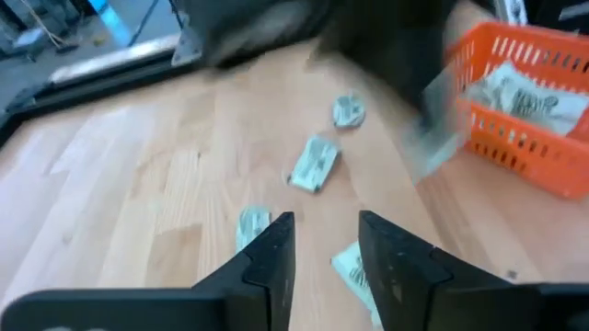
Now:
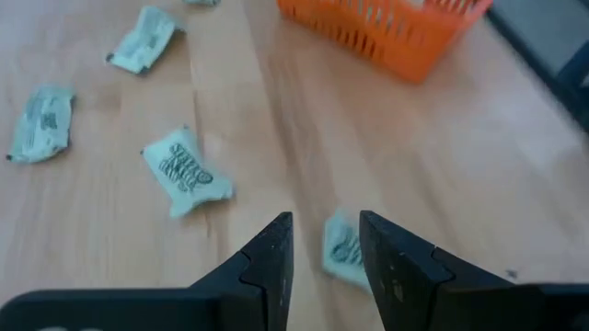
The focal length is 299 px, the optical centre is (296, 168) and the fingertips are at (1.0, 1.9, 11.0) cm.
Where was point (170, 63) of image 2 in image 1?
[336, 181]
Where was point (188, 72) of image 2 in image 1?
[351, 188]
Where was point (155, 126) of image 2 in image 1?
[336, 237]
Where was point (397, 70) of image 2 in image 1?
[546, 184]
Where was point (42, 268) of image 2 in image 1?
out of view
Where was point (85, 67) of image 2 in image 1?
[271, 188]
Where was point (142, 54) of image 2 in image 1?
[314, 175]
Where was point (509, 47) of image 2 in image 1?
out of view
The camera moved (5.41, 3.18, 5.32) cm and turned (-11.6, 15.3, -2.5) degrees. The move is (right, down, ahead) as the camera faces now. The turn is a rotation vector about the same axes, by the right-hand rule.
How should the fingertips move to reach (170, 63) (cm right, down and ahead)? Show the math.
Match in image 1: (336, 181)
Lens distortion: small
With the camera's turn undone = (336, 181) rotated by (11.6, -15.3, 2.5) degrees = (256, 120)
Disparity in x = 256 - 170 = 86 px
Pixels from centre = 256 - 296 = -40 px
Depth = (focal length * move right - pixels from centre * move ahead) / disparity = (299 * 5.41 - (-40) * 5.32) / 86 = (1617.59 - (-212.8)) / 86 = 1830.39 / 86 = 21.3 cm
Right of the camera = (x - centre x) * depth / focal length = (170 - 296) * 21.3 / 299 = -9.0 cm
Down from the camera = (y - centre y) * depth / focal length = (63 - 168) * 21.3 / 299 = -7.5 cm
From the fingertips = (right, down, depth) - fingertips = (-9.0, -7.5, 21.3) - (1.0, 1.9, 11.0) = (-10.0, -9.4, 10.3) cm
If I closed now, would that point be between the fingertips? no
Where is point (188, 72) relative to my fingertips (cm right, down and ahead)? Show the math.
Match in image 1: (351, 188)
Lens distortion: small
With the camera's turn undone = (351, 188) rotated by (11.6, -15.3, 2.5) degrees = (271, 128)
Disparity in x = 271 - 188 = 83 px
Pixels from centre = 271 - 296 = -25 px
Depth = (focal length * move right - pixels from centre * move ahead) / disparity = (299 * 5.41 - (-25) * 5.32) / 83 = (1617.59 - (-133)) / 83 = 1750.59 / 83 = 21.1 cm
Right of the camera = (x - centre x) * depth / focal length = (188 - 296) * 21.1 / 299 = -7.6 cm
Down from the camera = (y - centre y) * depth / focal length = (72 - 168) * 21.1 / 299 = -6.8 cm
From the fingertips = (right, down, depth) - fingertips = (-7.6, -6.8, 21.1) - (1.0, 1.9, 11.0) = (-8.6, -8.7, 10.1) cm
If I closed now, would that point be between the fingertips? no
